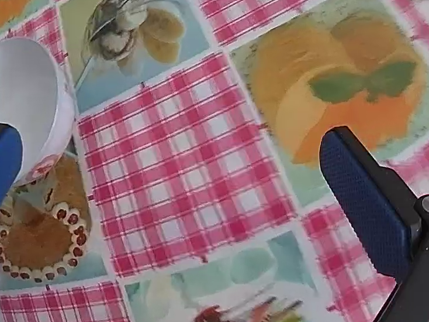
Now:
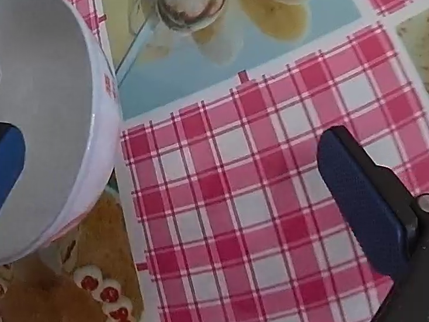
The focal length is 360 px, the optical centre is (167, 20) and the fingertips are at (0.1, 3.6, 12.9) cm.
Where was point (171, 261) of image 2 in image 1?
[106, 192]
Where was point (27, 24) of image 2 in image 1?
[18, 65]
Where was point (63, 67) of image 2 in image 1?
[43, 83]
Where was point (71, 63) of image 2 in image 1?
[47, 81]
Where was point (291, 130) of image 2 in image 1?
[167, 113]
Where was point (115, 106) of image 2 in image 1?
[73, 106]
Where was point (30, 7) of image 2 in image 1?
[20, 54]
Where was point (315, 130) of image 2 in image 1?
[179, 112]
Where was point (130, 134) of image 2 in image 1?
[82, 121]
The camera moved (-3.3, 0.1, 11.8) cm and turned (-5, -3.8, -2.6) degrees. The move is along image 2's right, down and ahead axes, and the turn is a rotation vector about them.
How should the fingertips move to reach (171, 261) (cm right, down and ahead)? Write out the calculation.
Match in image 1: (106, 192)
Lens distortion: too large to triangulate
Estimated depth ≈ 12.0 cm
Right of the camera ≈ 0.2 cm
Down from the camera ≈ 9.5 cm
Offset = (right, down, depth) - fingertips = (0.2, 9.5, 12.0) - (0.1, 3.6, 12.9) = (0.1, 5.9, -0.9) cm
Between the fingers? no
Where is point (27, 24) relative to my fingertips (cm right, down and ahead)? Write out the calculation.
Match in image 1: (18, 65)
Lens distortion: too large to triangulate
Estimated depth ≈ 14.9 cm
Right of the camera ≈ -6.2 cm
Down from the camera ≈ 0.2 cm
Offset = (right, down, depth) - fingertips = (-6.2, 0.2, 14.9) - (0.1, 3.6, 12.9) = (-6.3, -3.4, 2.0) cm
Between the fingers? no
